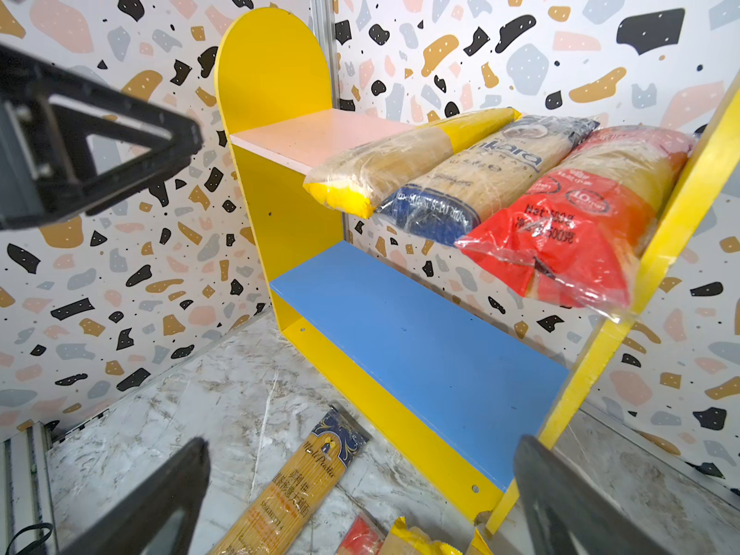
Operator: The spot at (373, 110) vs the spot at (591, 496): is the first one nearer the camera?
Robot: nope
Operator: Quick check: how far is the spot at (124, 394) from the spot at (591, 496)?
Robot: About 831 mm.
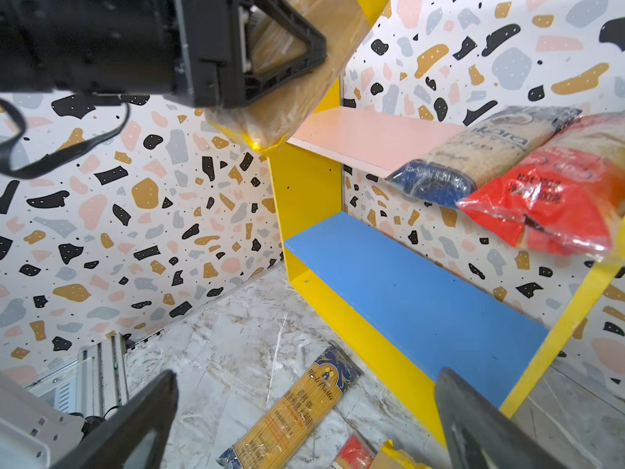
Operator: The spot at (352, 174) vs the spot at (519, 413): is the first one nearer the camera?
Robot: nope
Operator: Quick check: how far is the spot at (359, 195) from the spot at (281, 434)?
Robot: About 631 mm.
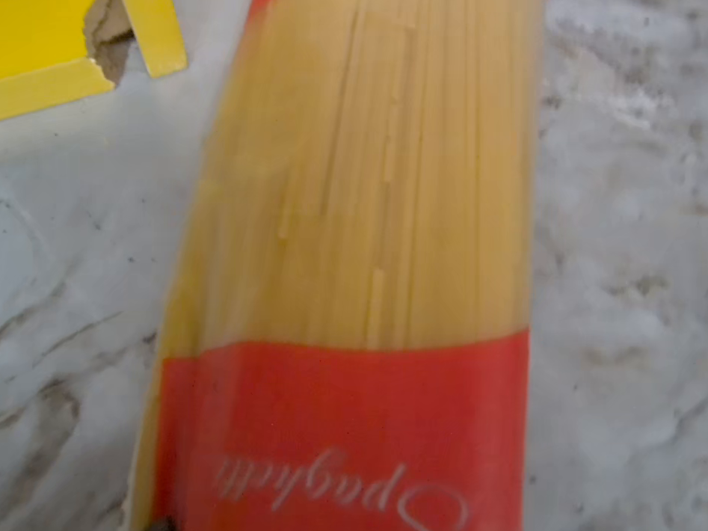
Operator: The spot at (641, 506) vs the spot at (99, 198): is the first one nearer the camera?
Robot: yep
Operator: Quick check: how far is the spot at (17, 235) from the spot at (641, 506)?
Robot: About 158 mm.
